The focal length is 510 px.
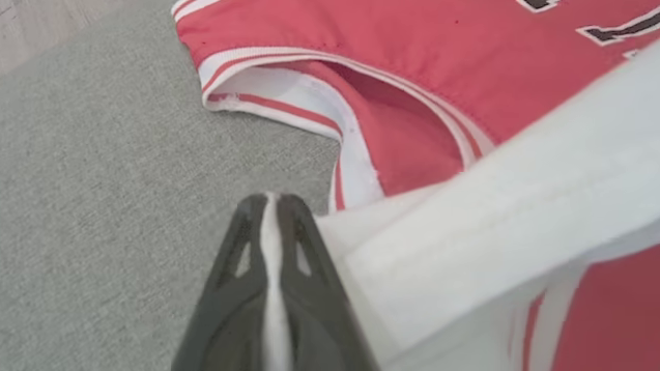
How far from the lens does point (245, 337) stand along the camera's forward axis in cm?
7.2

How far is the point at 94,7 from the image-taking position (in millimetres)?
843

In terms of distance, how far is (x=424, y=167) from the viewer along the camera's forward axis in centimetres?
17.2

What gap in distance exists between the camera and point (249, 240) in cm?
9.0

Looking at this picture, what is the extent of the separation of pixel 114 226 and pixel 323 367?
0.15 m

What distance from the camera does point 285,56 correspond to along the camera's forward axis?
20.3cm

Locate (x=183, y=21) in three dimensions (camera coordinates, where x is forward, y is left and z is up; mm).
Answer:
(246, 73, 83)

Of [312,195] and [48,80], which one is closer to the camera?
[312,195]

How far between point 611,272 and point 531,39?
93mm

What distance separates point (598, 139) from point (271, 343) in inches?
3.08

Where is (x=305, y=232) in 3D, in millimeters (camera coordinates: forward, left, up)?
(92, 5, -8)

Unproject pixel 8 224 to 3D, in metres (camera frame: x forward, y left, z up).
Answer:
(0.210, 0.142, -0.018)

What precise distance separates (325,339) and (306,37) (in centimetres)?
17.3

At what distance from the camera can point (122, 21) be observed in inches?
11.19

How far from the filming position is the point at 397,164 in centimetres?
17.1

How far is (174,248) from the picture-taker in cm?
18.8

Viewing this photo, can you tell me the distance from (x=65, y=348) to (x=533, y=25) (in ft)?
0.70

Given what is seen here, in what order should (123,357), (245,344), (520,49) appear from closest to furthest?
(245,344), (123,357), (520,49)

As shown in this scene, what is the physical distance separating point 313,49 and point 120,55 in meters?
0.12

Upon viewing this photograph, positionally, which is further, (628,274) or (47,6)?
(47,6)

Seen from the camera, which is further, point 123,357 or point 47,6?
point 47,6

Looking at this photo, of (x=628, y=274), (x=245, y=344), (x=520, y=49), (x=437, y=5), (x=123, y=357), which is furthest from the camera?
(x=437, y=5)

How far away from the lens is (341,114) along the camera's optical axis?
7.62 inches
